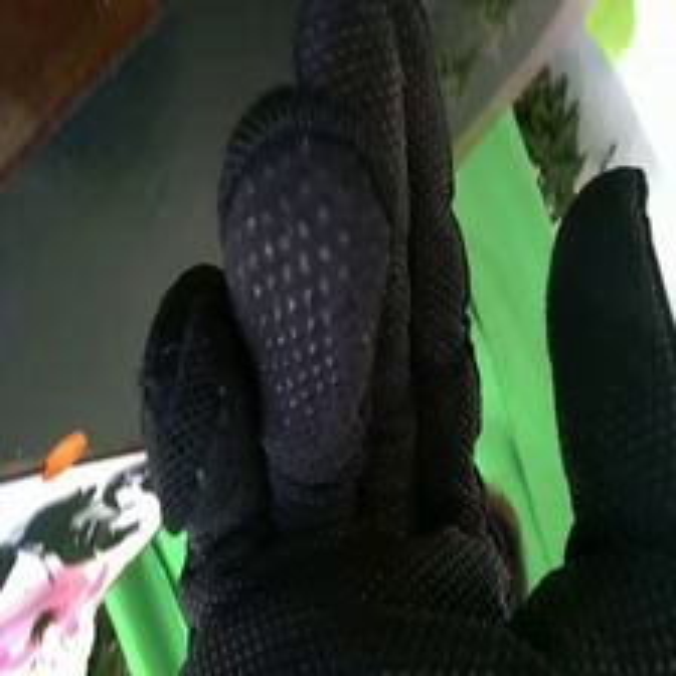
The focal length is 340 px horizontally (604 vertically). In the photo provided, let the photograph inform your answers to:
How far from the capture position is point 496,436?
50.56 inches

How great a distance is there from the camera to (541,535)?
123.1 cm
